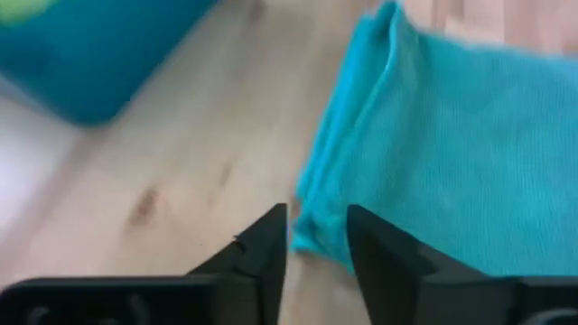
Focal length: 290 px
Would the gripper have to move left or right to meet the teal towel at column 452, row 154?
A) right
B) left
A
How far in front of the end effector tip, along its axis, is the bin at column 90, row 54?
26 millimeters
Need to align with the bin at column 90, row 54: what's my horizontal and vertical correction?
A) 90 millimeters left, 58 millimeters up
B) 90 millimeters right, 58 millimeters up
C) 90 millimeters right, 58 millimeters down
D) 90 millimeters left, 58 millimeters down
A
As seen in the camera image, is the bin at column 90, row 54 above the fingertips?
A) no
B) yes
B
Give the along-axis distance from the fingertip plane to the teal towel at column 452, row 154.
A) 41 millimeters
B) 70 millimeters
A
